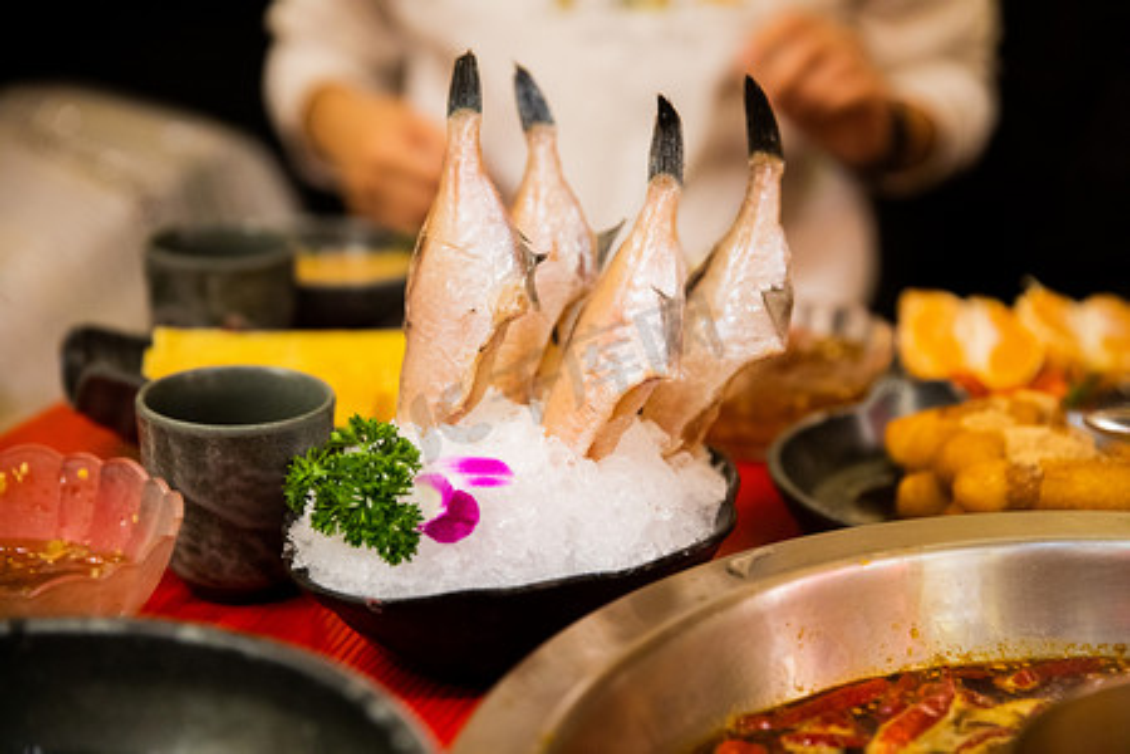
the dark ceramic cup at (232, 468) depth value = 73.9 centimeters
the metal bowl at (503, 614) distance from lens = 68.2 centimeters
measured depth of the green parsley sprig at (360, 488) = 69.0 centimeters
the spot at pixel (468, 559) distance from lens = 69.5 centimeters
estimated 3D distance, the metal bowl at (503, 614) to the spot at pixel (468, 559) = 2.7 centimeters
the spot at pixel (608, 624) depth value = 64.6 centimeters
